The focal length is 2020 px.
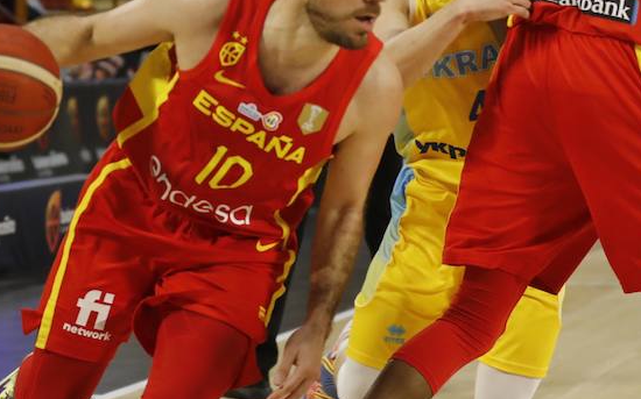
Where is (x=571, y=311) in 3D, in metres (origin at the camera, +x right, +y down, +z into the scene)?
(1.23, 0.55, 9.96)

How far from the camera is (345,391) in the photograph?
18.2 ft

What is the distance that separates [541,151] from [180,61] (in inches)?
34.3

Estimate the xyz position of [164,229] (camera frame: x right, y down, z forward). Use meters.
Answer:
(-0.35, 0.07, 4.59)

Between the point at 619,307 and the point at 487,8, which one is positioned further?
the point at 619,307

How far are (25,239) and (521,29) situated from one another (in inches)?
263

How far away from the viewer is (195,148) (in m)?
4.50

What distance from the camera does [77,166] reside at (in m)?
16.8

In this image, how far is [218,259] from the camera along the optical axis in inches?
179

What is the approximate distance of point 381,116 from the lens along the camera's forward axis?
15.0ft

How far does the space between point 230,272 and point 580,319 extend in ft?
17.6

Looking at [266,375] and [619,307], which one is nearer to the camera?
[266,375]

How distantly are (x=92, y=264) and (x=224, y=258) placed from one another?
30 centimetres

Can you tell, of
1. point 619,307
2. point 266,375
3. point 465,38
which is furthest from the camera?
point 619,307

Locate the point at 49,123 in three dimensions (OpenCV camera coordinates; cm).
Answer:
(-61, -17, 452)

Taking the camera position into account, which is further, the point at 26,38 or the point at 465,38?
the point at 465,38

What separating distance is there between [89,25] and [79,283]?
1.94ft

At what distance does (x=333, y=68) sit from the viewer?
177 inches

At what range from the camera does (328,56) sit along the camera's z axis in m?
4.51

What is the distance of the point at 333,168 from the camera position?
4.59 metres

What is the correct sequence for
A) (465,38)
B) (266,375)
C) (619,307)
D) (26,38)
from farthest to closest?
1. (619,307)
2. (266,375)
3. (465,38)
4. (26,38)

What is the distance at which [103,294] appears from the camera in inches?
178

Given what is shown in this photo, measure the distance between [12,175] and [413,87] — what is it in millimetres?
10764
